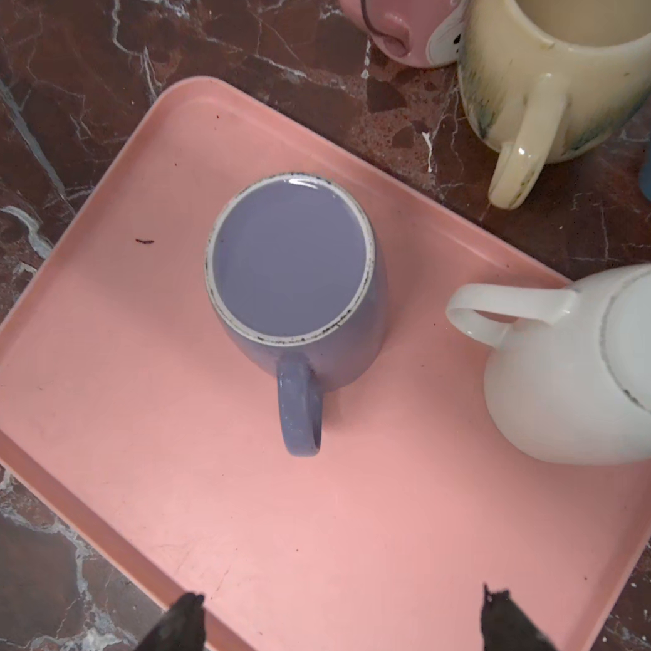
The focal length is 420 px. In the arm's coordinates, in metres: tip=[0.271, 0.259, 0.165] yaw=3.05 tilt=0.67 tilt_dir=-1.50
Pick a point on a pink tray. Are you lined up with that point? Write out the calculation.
Pink tray: pixel (343, 552)
Going straight down, the gripper lands at: (366, 519)
Gap right in the image ≈ -0.014 m
Gap up in the image ≈ -0.016 m
Image right, in the arm's axes = (cos(yaw), sin(yaw)) = (cos(3.05), sin(3.05)) = (-0.996, 0.091)
Image up, in the arm's axes = (-sin(yaw), cos(yaw)) = (-0.091, -0.996)
Move = gap right · image right + gap up · image up = -0.014 · (-0.996, 0.091) + (-0.016) · (-0.091, -0.996) = (0.015, 0.015) m
New position = tip + move = (0.271, 0.259) + (0.015, 0.015) = (0.286, 0.274) m
Distance to move = √(0.015² + 0.015²) = 0.021 m
Lined up (within 0.02 m)? 0.021 ≥ 0.02, so no
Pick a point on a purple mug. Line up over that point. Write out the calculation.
Purple mug: pixel (297, 276)
Going straight down, the gripper lands at: (366, 519)
Gap right in the image ≈ -0.024 m
Gap up in the image ≈ 0.103 m
Image right, in the arm's axes = (cos(yaw), sin(yaw)) = (cos(3.05), sin(3.05)) = (-0.996, 0.091)
Image up, in the arm's axes = (-sin(yaw), cos(yaw)) = (-0.091, -0.996)
Move = gap right · image right + gap up · image up = -0.024 · (-0.996, 0.091) + 0.103 · (-0.091, -0.996) = (0.015, -0.105) m
New position = tip + move = (0.271, 0.259) + (0.015, -0.105) = (0.286, 0.154) m
Distance to move = √(0.015² + (-0.105)²) = 0.106 m
Lined up to begin with (within 0.02 m)? 0.106 ≥ 0.02, so no
